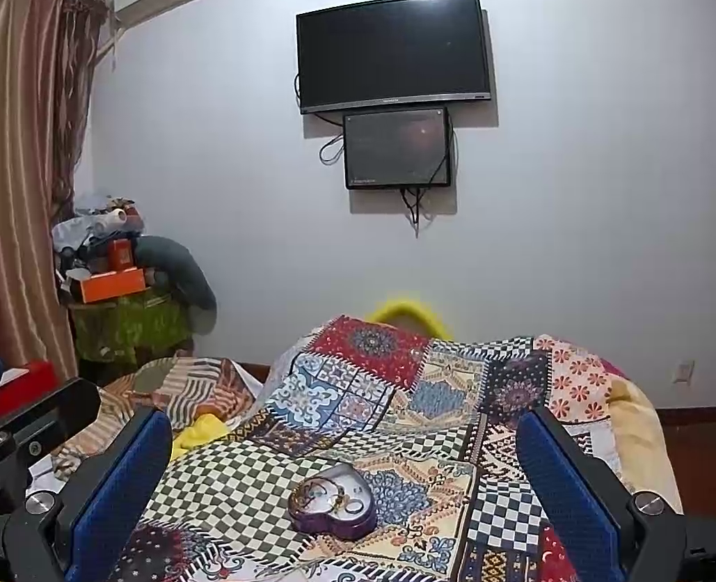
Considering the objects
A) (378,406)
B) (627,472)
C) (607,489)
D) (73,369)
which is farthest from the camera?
(73,369)

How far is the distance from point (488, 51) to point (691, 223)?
3.333 feet

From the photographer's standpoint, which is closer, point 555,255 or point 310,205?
point 555,255

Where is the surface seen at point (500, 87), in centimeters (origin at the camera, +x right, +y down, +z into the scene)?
(53.0, -74.6, 139.6)

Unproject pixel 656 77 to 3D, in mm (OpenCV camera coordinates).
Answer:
(1139, -804, 1187)

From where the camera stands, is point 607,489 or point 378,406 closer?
point 607,489

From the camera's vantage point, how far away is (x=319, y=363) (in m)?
0.87

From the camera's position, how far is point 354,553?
37.4cm

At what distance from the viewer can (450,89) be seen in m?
1.39

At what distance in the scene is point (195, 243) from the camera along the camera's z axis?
6.337 ft

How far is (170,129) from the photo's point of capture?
1843 millimetres

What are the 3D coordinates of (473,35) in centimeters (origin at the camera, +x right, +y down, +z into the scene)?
(42.5, -92.0, 131.6)

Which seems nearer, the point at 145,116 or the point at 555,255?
the point at 555,255

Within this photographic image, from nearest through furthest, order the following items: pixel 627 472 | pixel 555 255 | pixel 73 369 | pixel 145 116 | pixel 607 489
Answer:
1. pixel 607 489
2. pixel 627 472
3. pixel 555 255
4. pixel 73 369
5. pixel 145 116

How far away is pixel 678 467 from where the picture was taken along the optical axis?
3.994ft

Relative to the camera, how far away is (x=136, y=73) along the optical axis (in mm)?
1835

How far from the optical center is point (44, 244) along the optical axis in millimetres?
1623

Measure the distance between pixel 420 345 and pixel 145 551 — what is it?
2.434 feet

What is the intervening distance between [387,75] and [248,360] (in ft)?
4.61

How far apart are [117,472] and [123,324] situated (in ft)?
5.75

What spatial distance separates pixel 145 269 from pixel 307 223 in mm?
723

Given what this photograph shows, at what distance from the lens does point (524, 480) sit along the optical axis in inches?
20.15

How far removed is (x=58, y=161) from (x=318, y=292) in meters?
1.57
